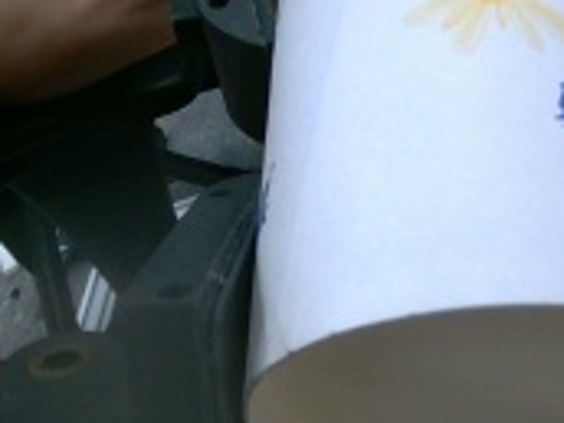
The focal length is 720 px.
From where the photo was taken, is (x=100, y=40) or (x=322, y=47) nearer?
(x=322, y=47)

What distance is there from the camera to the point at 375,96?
63 millimetres

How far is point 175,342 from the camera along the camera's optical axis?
62 millimetres

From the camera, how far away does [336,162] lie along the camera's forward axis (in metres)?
0.063

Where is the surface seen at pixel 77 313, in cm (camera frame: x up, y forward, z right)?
(-18.1, 136.9, -35.8)

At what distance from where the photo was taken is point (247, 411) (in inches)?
2.75

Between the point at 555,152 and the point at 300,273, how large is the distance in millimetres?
24

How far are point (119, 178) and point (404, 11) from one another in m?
0.427

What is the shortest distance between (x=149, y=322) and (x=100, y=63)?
37.7 cm

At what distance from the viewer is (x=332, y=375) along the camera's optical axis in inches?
2.45

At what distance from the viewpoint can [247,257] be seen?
72 mm

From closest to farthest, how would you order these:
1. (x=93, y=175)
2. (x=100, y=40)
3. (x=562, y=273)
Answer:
1. (x=562, y=273)
2. (x=100, y=40)
3. (x=93, y=175)

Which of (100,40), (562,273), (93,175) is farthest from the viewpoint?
(93,175)

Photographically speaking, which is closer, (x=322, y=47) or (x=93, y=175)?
(x=322, y=47)

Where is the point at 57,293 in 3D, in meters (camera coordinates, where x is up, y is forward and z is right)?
(-0.143, 1.349, -0.386)

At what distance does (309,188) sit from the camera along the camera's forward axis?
0.064 metres

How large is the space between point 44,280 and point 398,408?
1357mm

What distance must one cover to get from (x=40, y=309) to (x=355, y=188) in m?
1.485

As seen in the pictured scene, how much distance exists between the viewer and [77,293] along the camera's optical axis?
148.2 centimetres

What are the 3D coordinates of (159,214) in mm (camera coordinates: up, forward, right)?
(-2, 505, -80)

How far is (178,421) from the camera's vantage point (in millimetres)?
65
